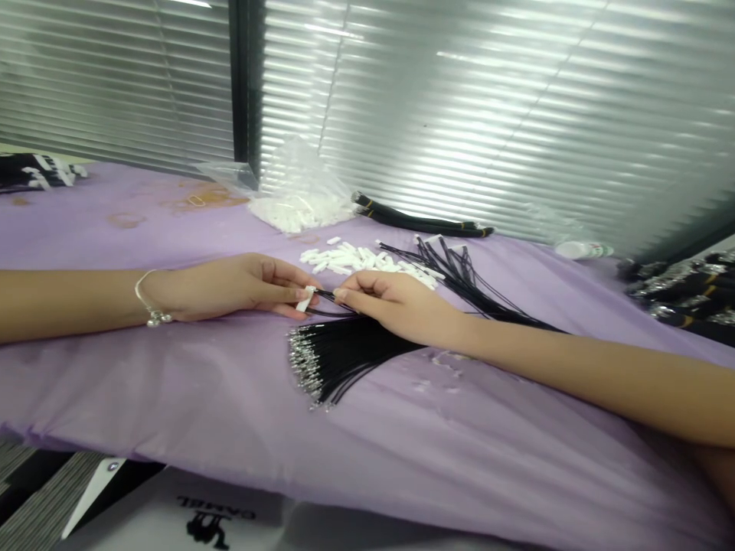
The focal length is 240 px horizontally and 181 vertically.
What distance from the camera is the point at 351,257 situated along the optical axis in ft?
1.11

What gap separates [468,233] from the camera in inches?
23.59

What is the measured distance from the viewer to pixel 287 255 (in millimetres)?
309

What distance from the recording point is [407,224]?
55.7cm

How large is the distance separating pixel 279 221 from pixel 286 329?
0.891 feet

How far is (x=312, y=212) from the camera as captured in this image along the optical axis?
1.427 feet

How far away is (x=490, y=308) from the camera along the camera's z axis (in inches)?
12.54

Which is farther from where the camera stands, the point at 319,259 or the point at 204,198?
the point at 204,198

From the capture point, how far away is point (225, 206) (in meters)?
0.41

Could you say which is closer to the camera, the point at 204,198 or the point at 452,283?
the point at 452,283

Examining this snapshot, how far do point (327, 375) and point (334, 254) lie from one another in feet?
0.70

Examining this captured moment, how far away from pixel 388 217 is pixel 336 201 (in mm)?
123

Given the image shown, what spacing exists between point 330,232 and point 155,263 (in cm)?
27.0

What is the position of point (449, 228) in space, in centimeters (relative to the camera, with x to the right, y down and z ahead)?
(18.1, -14.3, 59.2)

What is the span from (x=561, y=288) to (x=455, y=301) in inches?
8.87

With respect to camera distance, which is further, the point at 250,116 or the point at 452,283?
the point at 250,116

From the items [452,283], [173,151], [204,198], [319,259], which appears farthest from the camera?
[173,151]

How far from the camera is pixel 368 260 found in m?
0.35

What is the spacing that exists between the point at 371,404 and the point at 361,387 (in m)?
0.01

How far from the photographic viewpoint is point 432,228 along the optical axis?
22.63 inches

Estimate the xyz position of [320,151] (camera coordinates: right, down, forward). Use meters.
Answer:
(-0.107, -0.374, 0.535)

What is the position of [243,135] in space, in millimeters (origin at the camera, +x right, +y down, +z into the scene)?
(-265, -400, 475)

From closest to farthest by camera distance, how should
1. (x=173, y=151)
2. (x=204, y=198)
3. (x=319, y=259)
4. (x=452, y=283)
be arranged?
(x=319, y=259), (x=452, y=283), (x=204, y=198), (x=173, y=151)
